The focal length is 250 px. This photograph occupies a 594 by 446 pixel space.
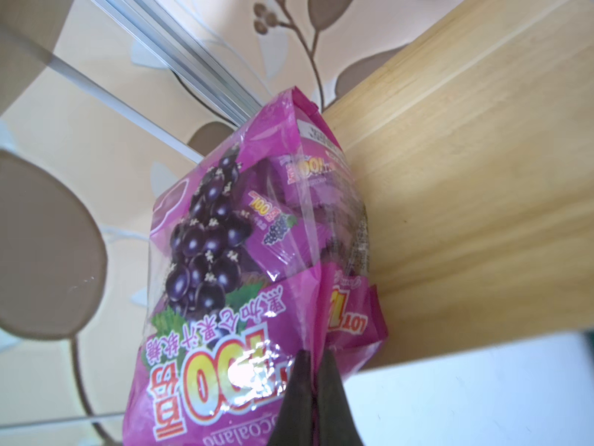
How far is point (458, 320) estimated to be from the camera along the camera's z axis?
104 millimetres

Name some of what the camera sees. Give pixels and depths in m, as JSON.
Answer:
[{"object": "purple packet", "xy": [229, 270], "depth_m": 0.107}, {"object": "wooden shelf", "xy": [501, 173], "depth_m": 0.111}]

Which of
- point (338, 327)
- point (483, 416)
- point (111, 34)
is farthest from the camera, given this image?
point (111, 34)

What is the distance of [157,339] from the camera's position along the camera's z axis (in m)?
0.119

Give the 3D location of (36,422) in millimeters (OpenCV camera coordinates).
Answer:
(-208, 149, 216)

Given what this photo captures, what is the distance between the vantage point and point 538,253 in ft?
0.303

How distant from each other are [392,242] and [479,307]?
5.0cm

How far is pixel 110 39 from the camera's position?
290 mm

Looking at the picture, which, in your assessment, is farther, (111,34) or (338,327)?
(111,34)

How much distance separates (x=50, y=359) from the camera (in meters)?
0.226

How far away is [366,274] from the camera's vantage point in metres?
0.121

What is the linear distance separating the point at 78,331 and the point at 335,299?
0.262m

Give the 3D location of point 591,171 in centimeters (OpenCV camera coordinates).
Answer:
(11.8, -1.9, 9.0)

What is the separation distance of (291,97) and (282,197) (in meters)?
0.054

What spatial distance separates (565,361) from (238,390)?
0.817 feet

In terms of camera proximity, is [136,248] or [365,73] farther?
[365,73]

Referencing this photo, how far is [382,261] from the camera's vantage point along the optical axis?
0.449ft

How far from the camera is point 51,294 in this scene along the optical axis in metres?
0.230
